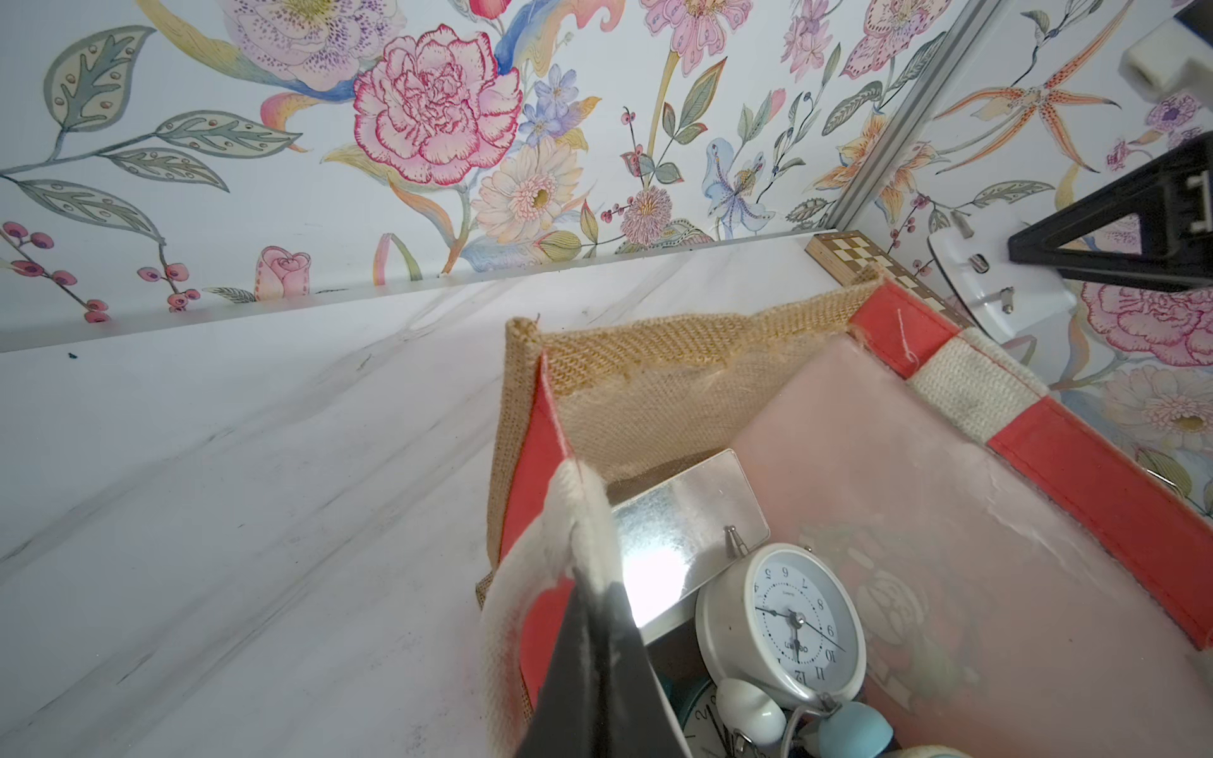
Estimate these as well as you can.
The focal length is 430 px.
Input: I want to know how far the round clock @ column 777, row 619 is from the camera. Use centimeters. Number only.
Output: 21.3
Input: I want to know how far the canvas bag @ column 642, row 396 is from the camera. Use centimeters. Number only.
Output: 18.3
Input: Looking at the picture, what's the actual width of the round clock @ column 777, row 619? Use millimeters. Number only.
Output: 82
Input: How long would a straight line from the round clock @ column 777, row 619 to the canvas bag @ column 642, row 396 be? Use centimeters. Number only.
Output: 13.2
